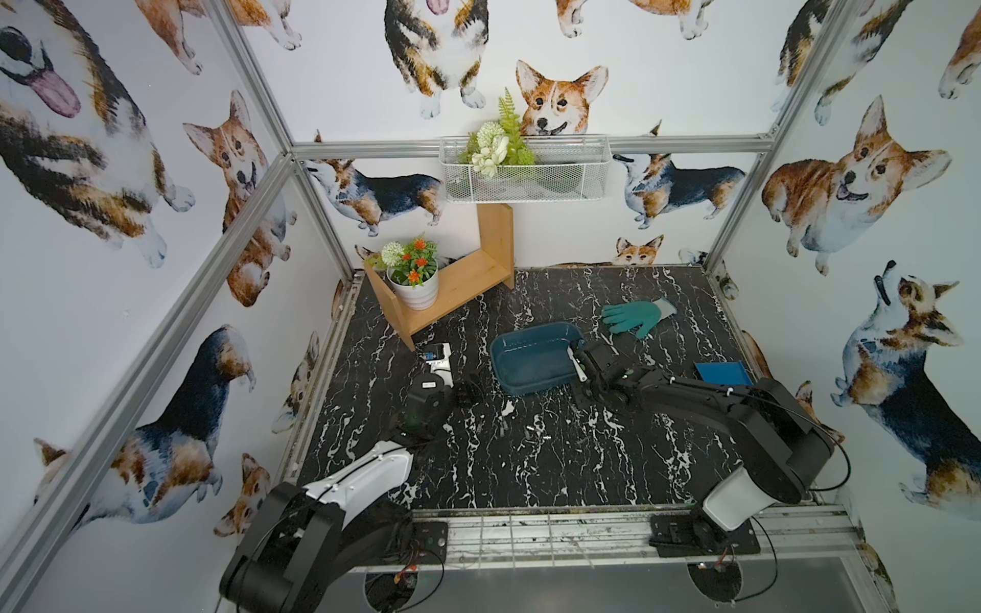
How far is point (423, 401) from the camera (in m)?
0.64
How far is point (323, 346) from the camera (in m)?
1.12
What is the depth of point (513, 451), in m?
0.87
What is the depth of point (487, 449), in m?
0.88
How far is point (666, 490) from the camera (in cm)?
81.7
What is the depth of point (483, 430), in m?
0.90
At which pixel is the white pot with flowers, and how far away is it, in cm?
(412, 267), 94.4 cm
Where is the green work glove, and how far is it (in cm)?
(645, 316), 110.1 cm
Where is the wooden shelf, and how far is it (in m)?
(467, 276), 1.162 m
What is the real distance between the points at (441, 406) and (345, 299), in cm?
70.4
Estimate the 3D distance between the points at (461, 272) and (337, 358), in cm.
42.2
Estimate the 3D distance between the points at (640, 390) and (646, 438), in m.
0.33
